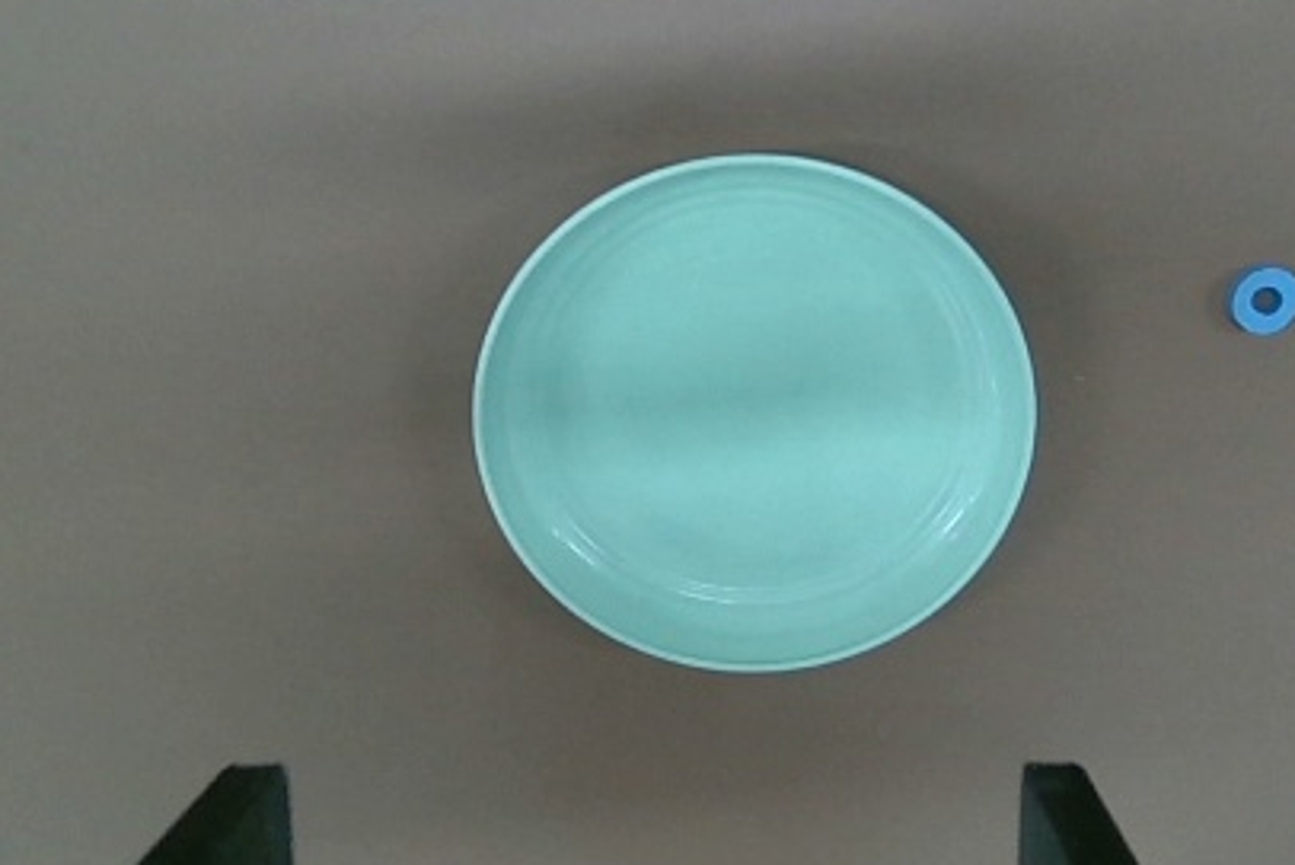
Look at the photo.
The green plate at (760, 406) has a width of 195mm.
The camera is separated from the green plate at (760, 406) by 456mm.
